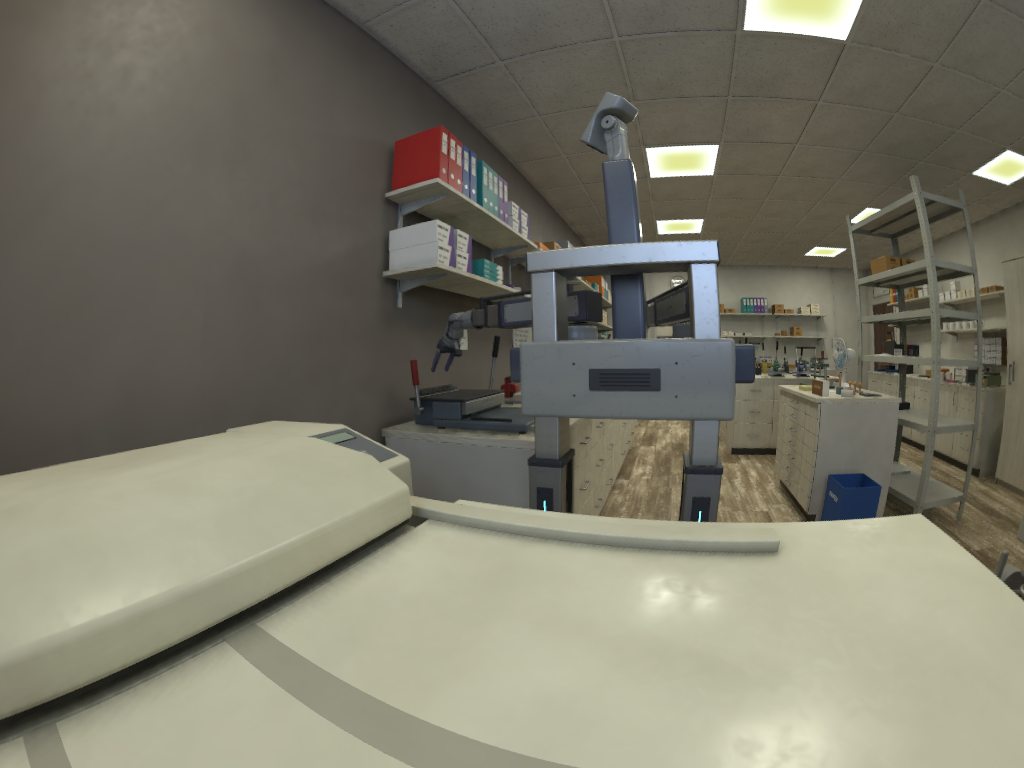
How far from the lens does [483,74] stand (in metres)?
1.66

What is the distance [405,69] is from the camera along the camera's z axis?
1507 millimetres

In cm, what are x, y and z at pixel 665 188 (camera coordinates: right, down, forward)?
(142.2, -181.1, 317.9)

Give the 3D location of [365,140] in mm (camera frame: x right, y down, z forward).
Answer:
(-605, -1006, 1348)

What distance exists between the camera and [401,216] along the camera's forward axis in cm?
160.1

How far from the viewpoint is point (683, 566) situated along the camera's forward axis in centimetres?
39.9

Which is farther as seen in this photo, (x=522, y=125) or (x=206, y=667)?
(x=522, y=125)

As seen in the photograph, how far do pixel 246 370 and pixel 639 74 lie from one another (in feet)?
7.46

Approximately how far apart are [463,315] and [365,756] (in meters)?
1.31

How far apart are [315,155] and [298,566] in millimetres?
1356

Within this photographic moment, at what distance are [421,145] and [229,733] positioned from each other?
1.80 m

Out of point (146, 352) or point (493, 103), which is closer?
point (146, 352)

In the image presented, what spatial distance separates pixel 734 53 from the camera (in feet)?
4.15

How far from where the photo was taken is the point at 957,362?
134.9 centimetres

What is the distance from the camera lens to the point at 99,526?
209mm

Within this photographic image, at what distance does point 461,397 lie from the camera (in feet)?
5.04

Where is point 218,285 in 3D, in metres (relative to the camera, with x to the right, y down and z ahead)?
(-0.810, -0.272, 0.863)

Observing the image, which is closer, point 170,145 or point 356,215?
point 170,145

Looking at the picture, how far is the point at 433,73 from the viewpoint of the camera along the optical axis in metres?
1.62

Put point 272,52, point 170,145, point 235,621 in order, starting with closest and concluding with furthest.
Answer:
1. point 235,621
2. point 170,145
3. point 272,52

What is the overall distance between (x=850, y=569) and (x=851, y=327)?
762.5 centimetres

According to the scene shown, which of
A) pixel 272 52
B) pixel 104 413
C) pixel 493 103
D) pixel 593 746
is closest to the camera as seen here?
pixel 593 746

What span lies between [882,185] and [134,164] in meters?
4.69
